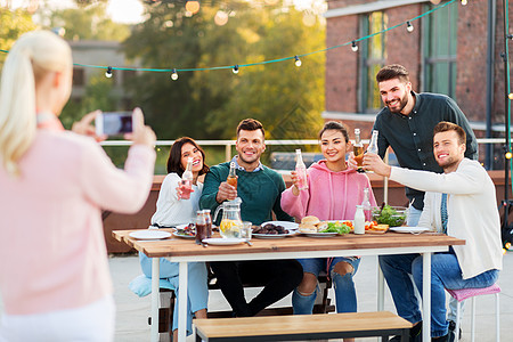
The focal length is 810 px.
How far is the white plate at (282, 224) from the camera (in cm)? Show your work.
Edge pixels: (262, 223), (298, 227)
Physical size ~ 18.3 cm
Size in pixels = sqrt((298 - 262)**2 + (227 - 223)**2) = 36 px
Distance from the camera = focal length * physical size / size in pixels = 810 * 18.3 / 36 = 411.8 cm
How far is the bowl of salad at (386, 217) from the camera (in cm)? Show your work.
Edge pixels: (371, 212), (405, 218)
Physical size ~ 17.6 cm
Size in pixels = sqrt((405 - 371)**2 + (218 - 212)**2) = 35 px
Distance from the camera = focal length * physical size / size in pixels = 810 * 17.6 / 35 = 407.3 cm
